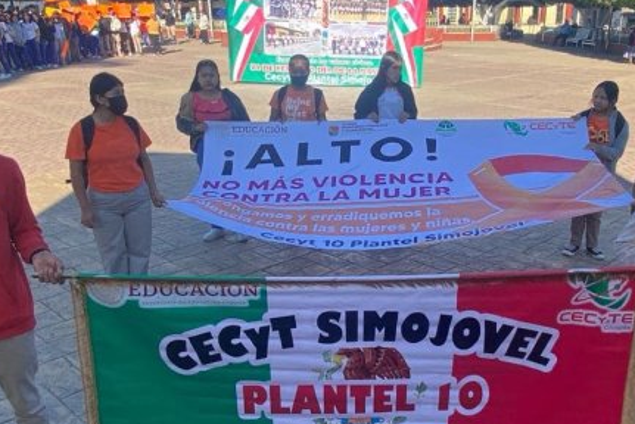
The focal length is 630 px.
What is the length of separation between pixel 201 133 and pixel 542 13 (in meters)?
55.5

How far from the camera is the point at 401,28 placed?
41.3 ft

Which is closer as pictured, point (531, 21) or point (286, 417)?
point (286, 417)

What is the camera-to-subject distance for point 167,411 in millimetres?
2967

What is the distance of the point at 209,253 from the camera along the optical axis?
6603mm

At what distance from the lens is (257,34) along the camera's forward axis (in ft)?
41.6

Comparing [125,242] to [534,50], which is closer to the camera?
[125,242]

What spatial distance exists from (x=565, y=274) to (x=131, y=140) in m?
3.14

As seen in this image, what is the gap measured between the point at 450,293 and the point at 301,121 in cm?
344

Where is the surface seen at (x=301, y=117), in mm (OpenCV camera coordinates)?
(-154, -940, 6324)

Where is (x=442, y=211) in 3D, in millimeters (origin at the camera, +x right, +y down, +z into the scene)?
(915, -4, 4576)

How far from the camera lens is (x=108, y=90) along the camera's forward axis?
14.2ft

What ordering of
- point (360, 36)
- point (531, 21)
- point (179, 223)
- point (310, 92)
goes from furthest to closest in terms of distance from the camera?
point (531, 21) > point (360, 36) > point (179, 223) > point (310, 92)

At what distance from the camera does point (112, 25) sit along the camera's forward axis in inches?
1089

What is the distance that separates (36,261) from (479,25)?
55574 millimetres

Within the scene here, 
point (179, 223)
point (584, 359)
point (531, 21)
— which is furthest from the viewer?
point (531, 21)

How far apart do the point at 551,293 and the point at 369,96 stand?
4.13 meters

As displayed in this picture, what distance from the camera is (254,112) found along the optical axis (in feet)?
47.5

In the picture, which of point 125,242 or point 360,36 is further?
point 360,36

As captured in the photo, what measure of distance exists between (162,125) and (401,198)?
9.53m

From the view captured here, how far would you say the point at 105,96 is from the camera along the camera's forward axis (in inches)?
171

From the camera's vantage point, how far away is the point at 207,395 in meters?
2.94

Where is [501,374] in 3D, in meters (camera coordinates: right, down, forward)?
(0.85, 0.75, 2.86)
